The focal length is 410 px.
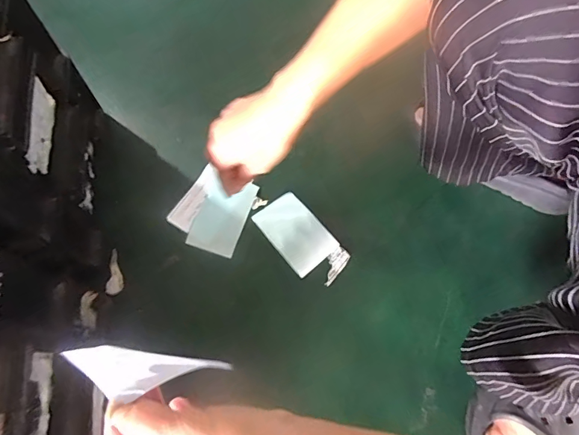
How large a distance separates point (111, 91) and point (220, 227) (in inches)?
10.93

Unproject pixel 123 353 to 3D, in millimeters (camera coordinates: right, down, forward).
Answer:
(-114, 94, 283)

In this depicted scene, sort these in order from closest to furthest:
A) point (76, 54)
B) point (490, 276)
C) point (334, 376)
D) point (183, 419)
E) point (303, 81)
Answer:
point (183, 419) → point (303, 81) → point (334, 376) → point (490, 276) → point (76, 54)

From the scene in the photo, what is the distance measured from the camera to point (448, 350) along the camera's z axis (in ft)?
1.590

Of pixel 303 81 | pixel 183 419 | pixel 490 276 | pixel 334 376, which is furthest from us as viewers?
pixel 490 276

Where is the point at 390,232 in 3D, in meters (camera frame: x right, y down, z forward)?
(0.131, 0.019, 0.535)

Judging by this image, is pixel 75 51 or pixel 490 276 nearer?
pixel 490 276

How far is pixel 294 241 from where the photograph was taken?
520 millimetres

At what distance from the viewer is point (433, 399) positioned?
466 mm

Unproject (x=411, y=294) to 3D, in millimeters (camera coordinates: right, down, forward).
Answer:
(152, 96, 512)

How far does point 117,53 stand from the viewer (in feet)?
2.070

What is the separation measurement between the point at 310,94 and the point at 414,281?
0.288 metres

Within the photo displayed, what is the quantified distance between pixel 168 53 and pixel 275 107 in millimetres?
384

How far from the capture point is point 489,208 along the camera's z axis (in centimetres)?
54.8

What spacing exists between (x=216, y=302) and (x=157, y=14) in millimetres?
489

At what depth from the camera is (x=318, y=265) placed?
1.683ft

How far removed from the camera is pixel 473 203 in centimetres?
54.8

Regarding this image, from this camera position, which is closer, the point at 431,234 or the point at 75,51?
the point at 431,234

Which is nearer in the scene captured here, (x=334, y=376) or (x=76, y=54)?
(x=334, y=376)

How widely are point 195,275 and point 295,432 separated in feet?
1.010

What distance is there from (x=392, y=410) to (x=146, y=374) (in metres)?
0.307

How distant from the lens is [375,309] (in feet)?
1.649

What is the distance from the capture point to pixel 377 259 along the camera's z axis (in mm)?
524
